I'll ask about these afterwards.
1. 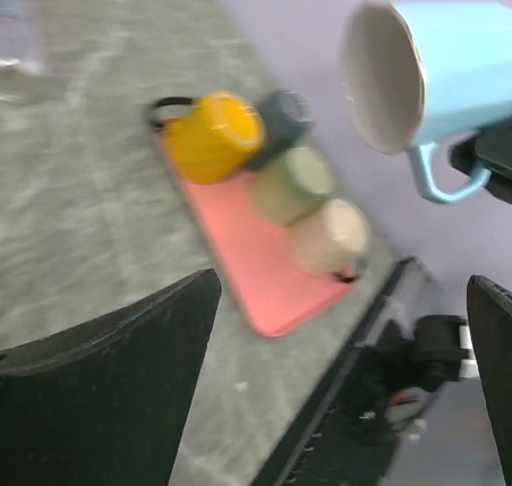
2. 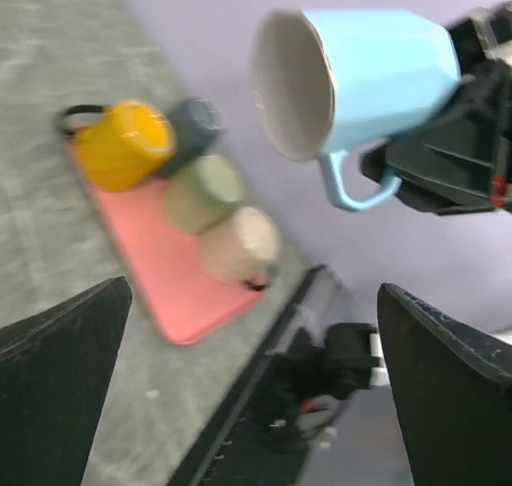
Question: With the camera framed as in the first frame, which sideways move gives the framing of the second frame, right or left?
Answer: Right.

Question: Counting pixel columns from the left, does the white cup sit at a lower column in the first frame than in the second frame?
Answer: No.

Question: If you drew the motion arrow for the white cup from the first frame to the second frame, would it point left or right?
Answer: Left.

